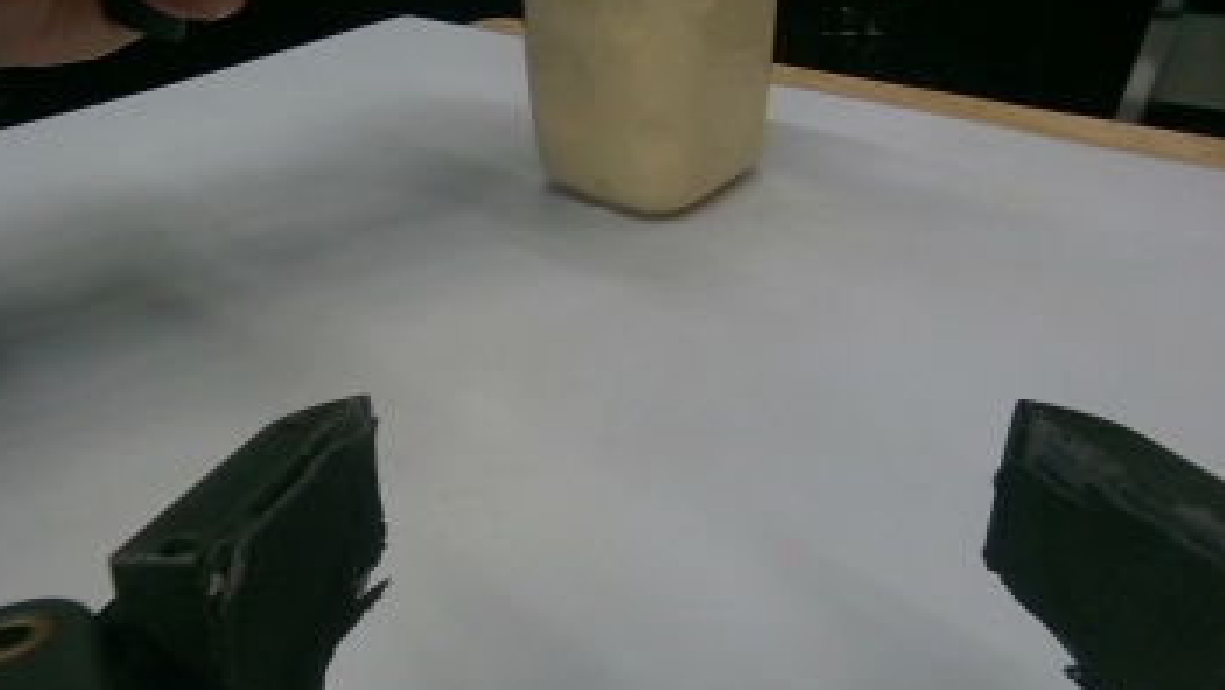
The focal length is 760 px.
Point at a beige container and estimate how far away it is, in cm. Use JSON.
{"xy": [649, 47], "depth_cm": 27.0}
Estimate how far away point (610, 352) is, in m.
0.25
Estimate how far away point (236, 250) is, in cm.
32.3
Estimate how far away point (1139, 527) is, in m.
0.07
